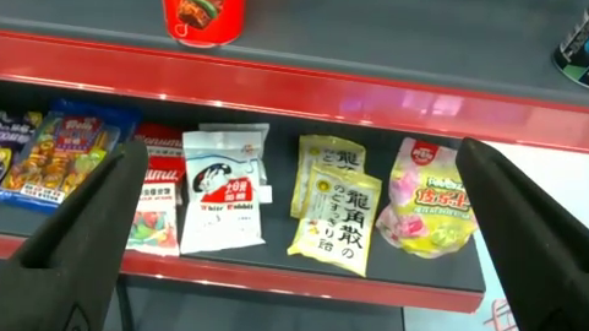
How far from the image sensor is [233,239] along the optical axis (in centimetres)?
66.8

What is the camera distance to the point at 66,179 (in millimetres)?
675

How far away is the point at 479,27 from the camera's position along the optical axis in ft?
1.313

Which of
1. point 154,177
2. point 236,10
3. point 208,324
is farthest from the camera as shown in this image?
point 208,324

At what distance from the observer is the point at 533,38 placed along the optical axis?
39.8 centimetres

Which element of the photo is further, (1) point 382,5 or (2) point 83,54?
(1) point 382,5

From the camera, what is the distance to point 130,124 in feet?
2.527

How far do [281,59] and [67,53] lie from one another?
175 millimetres

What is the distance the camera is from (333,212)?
0.707m

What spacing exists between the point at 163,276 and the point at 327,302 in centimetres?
49.7

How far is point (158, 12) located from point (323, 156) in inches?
19.07

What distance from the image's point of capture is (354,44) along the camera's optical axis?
0.355 metres

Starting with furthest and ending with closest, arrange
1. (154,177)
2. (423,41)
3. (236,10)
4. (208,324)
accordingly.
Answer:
(208,324) → (154,177) → (423,41) → (236,10)

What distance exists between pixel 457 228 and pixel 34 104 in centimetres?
83.0

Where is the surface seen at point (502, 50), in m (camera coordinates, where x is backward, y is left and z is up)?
(-0.379, -0.190, 0.104)

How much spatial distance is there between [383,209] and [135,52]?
509 millimetres

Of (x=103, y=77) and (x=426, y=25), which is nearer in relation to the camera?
(x=103, y=77)

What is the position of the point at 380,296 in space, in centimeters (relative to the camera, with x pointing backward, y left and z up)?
(-68.6, -14.5, -22.1)

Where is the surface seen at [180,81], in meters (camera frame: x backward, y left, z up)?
(-0.329, 0.093, 0.069)

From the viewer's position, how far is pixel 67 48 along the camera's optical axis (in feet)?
1.044

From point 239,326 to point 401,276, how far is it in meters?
0.473

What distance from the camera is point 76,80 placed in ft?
1.083

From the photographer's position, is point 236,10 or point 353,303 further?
point 353,303
